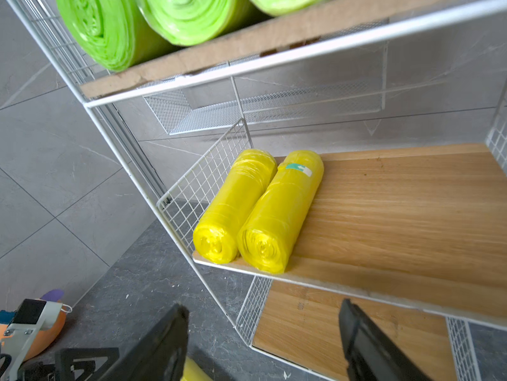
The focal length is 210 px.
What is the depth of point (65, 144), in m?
0.598
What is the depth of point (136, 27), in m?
0.107
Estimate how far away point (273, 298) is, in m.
0.421
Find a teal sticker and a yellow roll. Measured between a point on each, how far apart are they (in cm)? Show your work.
Teal sticker: pixel (299, 167), depth ≈ 22.6 cm
Yellow roll: pixel (269, 232), depth ≈ 16.8 cm
Gap across the image ≈ 6.2 cm
Depth gap = 22.6 − 16.8 = 5.8 cm
Total distance = √(gap across the image² + depth gap²) = √(6.2² + 5.8²) = 8.5 cm
